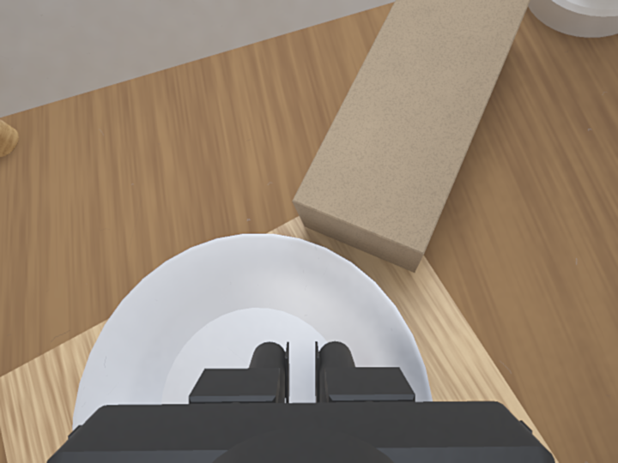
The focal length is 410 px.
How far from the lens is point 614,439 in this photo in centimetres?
22.1

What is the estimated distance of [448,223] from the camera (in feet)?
0.884

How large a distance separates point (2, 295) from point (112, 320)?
0.113m

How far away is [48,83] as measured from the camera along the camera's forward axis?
2.057 feet

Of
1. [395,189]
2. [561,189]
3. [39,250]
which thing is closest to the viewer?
[395,189]

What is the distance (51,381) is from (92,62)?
50.8 cm

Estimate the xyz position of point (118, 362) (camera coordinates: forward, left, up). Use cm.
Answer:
(25.4, 11.8, -8.1)

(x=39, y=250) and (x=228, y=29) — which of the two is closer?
(x=39, y=250)

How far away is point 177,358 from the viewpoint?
26.2 cm

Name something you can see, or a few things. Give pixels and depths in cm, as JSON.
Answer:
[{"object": "box", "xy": [408, 125], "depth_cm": 24.0}, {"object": "plate", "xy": [239, 314], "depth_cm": 26.5}]

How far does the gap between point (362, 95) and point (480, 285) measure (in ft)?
0.453

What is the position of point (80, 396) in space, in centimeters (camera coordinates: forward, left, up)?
(24.4, 13.6, -9.8)

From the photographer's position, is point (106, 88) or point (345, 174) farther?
point (106, 88)

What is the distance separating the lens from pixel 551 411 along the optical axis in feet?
0.750

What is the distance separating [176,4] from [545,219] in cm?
53.1

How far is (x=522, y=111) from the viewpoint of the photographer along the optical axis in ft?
0.939

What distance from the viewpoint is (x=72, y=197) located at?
1.044 feet

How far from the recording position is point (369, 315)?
24.0cm
